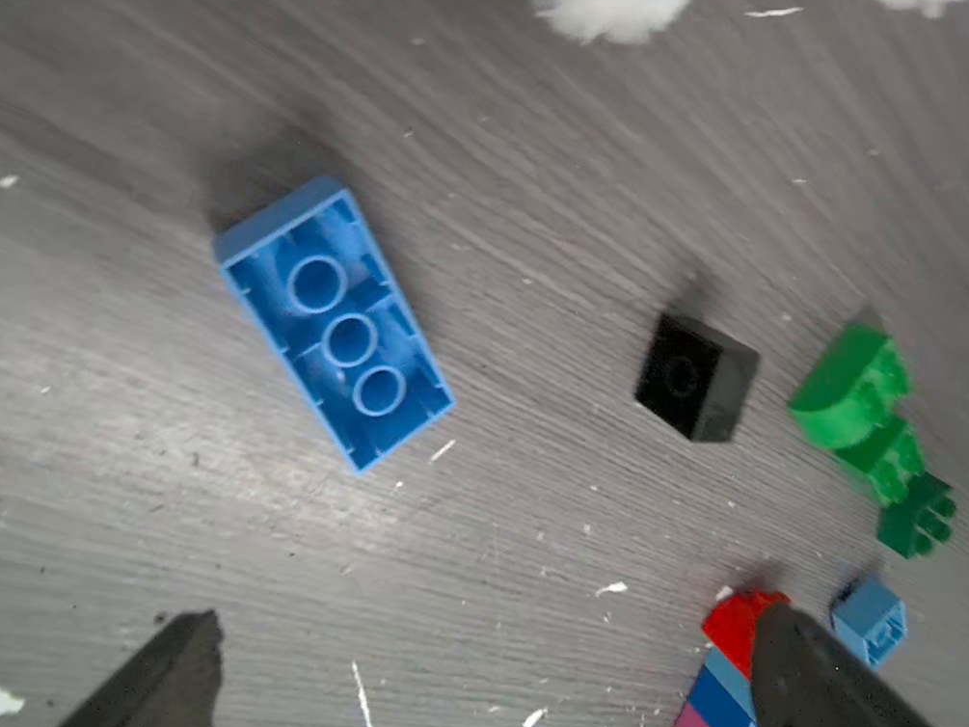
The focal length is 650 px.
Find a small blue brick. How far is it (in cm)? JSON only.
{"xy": [870, 614], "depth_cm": 34.8}
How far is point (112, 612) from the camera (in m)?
0.172
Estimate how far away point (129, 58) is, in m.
0.138
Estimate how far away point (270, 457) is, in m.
0.180
